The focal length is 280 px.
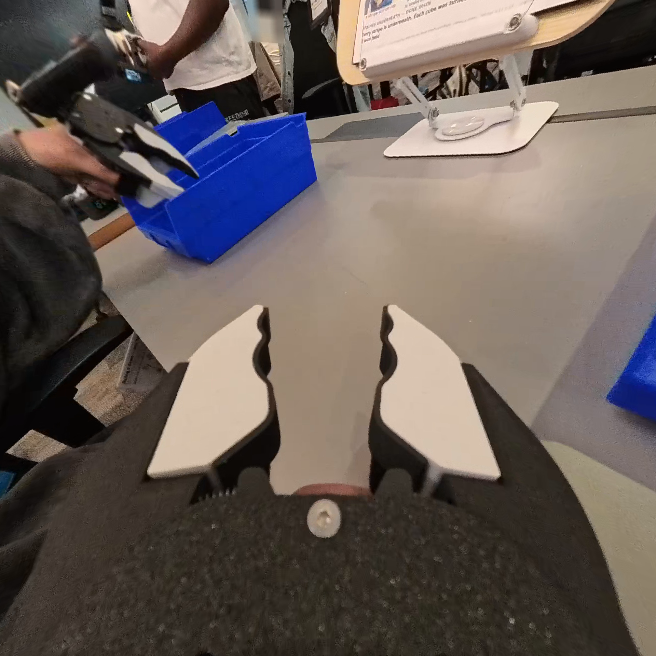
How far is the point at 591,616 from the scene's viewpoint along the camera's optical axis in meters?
0.042

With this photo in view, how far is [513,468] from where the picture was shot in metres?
0.061

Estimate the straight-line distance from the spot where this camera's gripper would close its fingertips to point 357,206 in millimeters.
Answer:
317

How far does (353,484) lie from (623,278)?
0.809 ft

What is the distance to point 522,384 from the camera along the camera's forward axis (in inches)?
7.10

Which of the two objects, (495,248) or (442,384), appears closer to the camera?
(442,384)

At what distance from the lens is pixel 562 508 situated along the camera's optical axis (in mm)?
55

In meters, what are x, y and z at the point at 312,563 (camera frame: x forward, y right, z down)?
(0.044, -0.002, 0.038)

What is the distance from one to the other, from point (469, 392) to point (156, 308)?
16.91 inches

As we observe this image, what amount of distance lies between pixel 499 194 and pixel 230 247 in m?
0.381

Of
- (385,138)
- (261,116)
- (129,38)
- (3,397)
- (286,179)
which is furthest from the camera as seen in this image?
(261,116)

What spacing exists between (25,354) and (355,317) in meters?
0.441

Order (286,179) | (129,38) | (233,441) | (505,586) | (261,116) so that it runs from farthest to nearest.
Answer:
1. (261,116)
2. (129,38)
3. (286,179)
4. (233,441)
5. (505,586)

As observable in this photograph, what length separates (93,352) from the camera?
387mm

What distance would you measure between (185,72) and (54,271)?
1.139m

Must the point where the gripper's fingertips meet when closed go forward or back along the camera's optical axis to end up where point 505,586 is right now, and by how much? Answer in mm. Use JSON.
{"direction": "back", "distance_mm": 102}

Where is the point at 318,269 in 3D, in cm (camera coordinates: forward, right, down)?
(33.5, -1.1, -7.1)

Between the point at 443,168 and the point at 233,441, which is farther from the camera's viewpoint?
the point at 443,168

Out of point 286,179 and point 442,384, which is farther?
point 286,179

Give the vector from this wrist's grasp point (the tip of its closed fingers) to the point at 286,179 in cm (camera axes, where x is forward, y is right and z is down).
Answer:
(32.8, -7.1, -24.5)

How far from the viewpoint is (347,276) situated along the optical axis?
30.7 cm

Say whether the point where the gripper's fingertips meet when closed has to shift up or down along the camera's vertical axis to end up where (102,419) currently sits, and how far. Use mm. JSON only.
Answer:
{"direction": "down", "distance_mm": 451}

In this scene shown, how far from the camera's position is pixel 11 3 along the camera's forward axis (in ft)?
7.539

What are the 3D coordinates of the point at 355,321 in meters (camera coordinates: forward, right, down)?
(0.261, 0.026, -0.006)

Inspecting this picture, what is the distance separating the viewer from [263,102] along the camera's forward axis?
5.303 ft

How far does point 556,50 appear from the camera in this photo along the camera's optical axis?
1060 millimetres

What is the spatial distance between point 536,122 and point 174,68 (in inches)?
47.90
